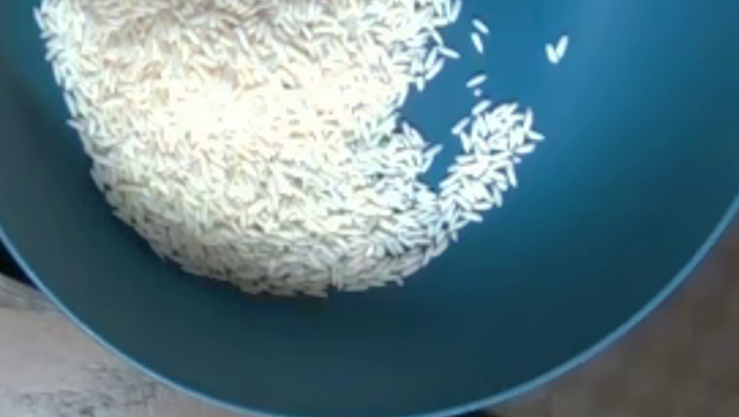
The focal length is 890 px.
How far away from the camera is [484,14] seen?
9.92 inches

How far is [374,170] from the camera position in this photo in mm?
251

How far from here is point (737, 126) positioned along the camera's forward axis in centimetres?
23.6

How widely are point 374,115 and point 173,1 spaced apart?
64mm

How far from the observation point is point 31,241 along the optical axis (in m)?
0.188

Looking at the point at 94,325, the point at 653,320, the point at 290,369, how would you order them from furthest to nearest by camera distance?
the point at 653,320, the point at 290,369, the point at 94,325

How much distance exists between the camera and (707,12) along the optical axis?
241 mm

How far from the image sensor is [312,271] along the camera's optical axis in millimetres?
250

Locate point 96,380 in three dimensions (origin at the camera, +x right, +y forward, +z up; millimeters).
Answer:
(-80, 252, -51)

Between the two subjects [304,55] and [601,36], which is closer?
[304,55]

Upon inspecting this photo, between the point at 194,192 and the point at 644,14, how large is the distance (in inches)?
5.05

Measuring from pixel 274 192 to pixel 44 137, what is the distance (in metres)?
0.064

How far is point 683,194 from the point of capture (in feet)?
0.791

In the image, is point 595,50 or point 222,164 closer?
point 222,164

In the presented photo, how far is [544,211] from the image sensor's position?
26.2 cm

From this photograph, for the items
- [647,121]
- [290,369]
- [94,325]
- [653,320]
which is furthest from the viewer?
[653,320]

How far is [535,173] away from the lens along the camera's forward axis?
264mm

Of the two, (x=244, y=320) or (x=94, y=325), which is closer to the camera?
(x=94, y=325)

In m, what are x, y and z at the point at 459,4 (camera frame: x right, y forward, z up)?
(0.023, 0.249, 0.056)

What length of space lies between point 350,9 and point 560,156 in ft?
0.240

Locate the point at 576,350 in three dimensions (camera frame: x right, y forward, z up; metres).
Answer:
(0.048, 0.232, -0.034)

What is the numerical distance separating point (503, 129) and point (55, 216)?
128mm
